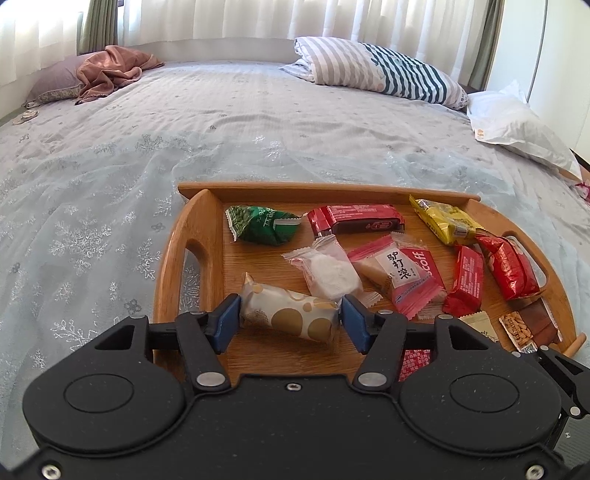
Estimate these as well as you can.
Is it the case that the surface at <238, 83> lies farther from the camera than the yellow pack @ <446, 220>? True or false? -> True
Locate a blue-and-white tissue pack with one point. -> No blue-and-white tissue pack in this image
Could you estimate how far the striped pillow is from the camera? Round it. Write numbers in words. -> Thirty-eight inches
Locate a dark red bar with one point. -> <358, 218>
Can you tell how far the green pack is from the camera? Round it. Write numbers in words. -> Eight inches
